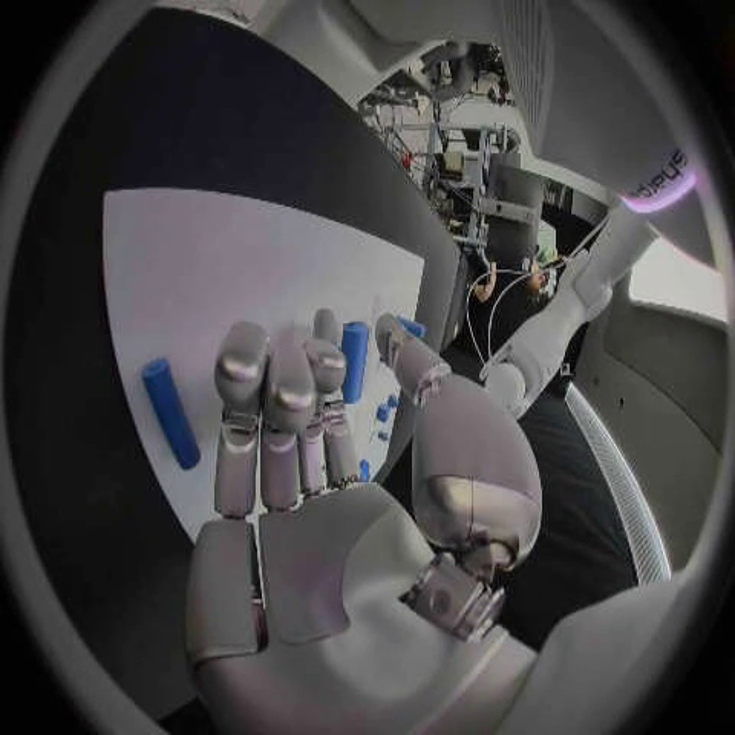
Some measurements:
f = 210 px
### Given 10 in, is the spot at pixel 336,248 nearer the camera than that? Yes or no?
yes

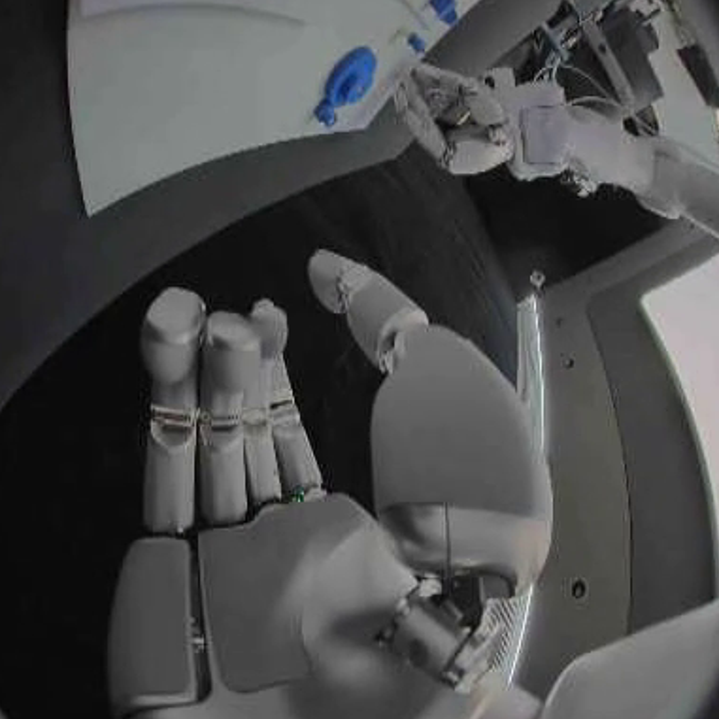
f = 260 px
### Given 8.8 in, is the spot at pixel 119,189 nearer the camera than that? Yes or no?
yes

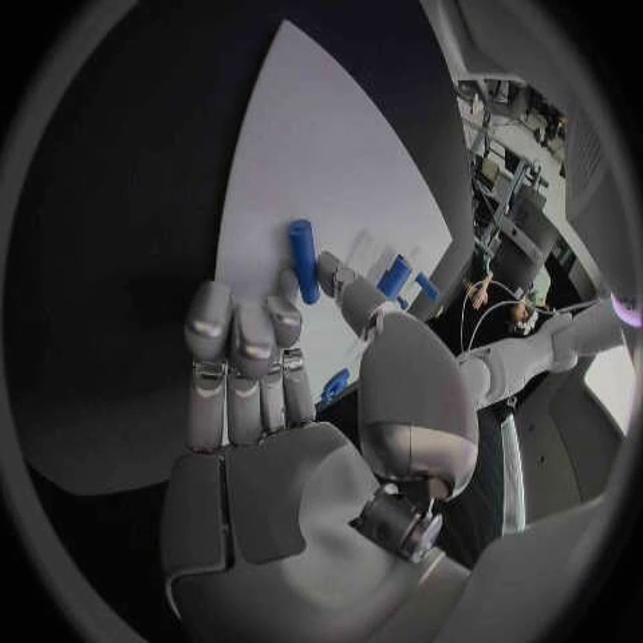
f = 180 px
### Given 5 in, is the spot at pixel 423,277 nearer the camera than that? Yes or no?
no

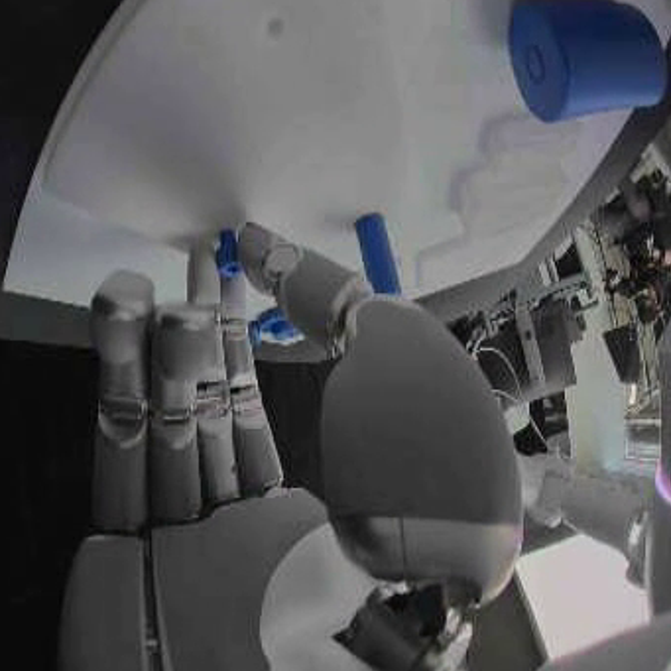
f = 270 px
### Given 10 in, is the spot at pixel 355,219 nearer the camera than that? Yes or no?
yes

